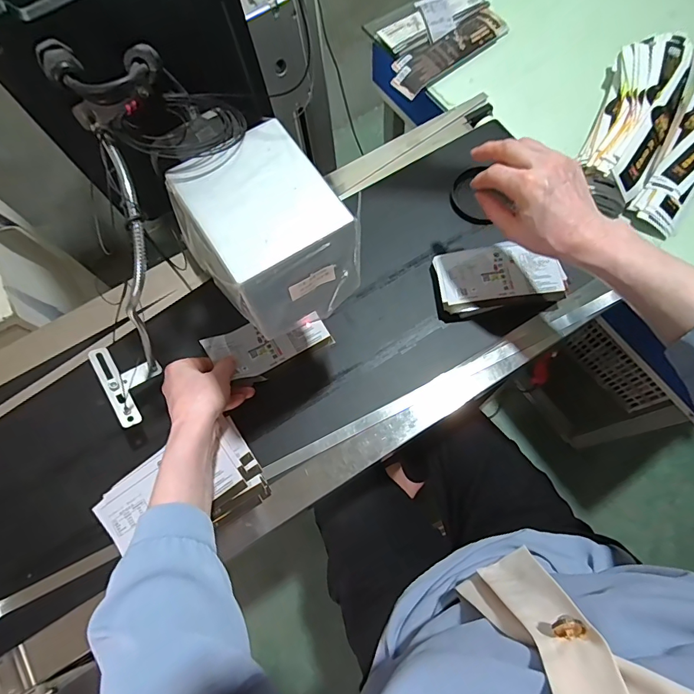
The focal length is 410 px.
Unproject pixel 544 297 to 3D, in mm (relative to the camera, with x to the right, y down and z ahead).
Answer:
(260, -64, 534)

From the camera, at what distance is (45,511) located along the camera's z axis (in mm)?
516

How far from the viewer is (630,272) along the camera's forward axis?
37.5cm

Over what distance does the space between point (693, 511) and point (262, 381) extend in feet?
3.825

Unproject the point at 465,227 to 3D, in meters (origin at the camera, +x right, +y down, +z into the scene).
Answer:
(0.169, -0.166, 0.587)

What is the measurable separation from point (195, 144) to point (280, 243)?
11.6 centimetres

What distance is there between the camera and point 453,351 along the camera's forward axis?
0.543 metres

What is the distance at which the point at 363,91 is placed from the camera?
1.414m

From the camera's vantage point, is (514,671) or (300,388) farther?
(300,388)

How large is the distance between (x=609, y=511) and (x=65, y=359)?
126.3 centimetres

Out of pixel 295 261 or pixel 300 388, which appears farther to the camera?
pixel 300 388

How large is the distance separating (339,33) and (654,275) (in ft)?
4.245

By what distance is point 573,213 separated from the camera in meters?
0.394

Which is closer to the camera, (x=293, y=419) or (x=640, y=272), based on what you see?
(x=640, y=272)

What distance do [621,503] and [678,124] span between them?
35.29 inches

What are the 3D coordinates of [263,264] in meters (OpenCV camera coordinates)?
(-0.056, -0.055, 0.289)

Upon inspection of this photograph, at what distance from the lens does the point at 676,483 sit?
101.9 cm

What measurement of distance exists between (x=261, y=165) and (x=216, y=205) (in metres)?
0.046

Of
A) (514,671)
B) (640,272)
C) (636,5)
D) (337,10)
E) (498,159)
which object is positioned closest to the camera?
(514,671)

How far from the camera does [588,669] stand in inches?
8.64

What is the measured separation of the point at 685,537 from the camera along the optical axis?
3.231 ft

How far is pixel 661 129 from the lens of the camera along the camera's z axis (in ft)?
2.224

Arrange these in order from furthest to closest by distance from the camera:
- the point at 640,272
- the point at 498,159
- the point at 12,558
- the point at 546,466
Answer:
the point at 546,466
the point at 12,558
the point at 498,159
the point at 640,272
